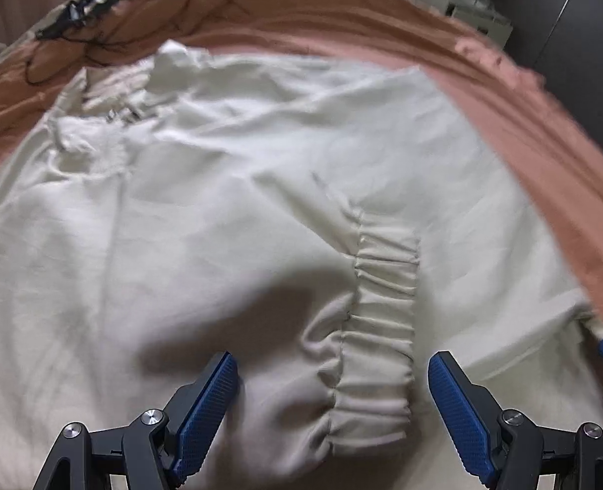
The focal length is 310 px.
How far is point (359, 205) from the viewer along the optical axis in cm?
17.4

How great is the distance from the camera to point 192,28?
34.9 centimetres

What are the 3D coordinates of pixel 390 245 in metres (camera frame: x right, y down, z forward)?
(0.042, 0.000, 0.143)

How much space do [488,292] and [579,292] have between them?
84 millimetres

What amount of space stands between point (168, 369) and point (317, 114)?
8.35 inches

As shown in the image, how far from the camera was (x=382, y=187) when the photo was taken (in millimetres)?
187

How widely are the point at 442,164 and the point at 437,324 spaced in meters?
0.126

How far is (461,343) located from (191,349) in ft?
0.398

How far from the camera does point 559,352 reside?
0.138m

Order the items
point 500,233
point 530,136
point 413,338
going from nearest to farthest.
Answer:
1. point 413,338
2. point 500,233
3. point 530,136

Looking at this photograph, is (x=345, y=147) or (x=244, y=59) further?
(x=244, y=59)

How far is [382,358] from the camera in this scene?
0.116m

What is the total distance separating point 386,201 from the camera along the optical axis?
18.0 centimetres

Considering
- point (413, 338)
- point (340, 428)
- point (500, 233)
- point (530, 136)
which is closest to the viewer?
point (340, 428)

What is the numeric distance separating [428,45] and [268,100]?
278mm

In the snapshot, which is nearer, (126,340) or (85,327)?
(126,340)

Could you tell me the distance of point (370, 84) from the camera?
10.09 inches

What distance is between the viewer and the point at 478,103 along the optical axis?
0.285 m

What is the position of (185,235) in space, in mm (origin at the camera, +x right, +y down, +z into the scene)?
(-59, -5, 149)

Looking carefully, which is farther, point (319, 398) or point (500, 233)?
point (500, 233)

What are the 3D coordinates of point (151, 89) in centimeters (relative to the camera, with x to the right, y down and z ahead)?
(-16.1, -16.6, 26.5)

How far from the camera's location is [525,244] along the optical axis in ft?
0.526

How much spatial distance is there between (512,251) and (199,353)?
0.605 ft
